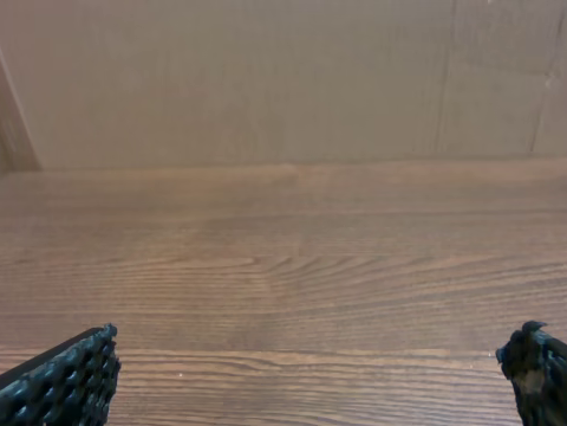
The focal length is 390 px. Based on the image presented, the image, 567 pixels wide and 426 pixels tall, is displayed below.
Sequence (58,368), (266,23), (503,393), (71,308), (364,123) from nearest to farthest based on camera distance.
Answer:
(58,368), (503,393), (71,308), (266,23), (364,123)

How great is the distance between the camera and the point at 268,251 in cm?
41.7

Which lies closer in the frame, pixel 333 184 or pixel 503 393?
pixel 503 393

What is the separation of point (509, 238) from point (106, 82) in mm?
597

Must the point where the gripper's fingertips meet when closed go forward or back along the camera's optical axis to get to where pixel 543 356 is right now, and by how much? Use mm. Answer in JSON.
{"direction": "back", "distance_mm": 19}

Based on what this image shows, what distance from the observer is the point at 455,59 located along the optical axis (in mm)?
531

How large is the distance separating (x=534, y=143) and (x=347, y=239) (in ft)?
1.231

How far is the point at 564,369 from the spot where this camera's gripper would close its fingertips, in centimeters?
5.6

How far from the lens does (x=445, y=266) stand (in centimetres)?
37.1

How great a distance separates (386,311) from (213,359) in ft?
0.488

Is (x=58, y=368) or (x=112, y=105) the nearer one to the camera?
(x=58, y=368)

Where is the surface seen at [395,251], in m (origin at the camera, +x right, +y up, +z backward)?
(0.117, -0.040, -0.399)

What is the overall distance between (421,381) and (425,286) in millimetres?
103

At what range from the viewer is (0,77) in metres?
0.613

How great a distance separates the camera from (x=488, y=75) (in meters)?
0.536

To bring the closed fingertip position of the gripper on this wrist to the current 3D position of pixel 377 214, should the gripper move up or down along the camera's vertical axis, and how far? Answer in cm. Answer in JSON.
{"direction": "up", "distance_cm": 3.2}

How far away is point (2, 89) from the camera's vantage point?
62.2 cm

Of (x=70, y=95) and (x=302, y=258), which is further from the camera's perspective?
(x=70, y=95)

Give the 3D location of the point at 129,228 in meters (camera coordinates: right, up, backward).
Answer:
(-0.190, -0.020, -0.482)

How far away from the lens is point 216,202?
20.59 inches

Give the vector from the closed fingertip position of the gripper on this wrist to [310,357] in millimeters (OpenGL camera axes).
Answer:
(17, -77, -198)

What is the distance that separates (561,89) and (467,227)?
0.973ft

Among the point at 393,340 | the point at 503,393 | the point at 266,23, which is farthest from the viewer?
the point at 266,23

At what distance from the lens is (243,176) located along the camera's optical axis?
1.932 ft

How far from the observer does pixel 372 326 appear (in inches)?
12.40

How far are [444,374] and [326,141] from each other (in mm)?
410

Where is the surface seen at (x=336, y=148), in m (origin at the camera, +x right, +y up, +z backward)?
(0.084, 0.103, -0.610)
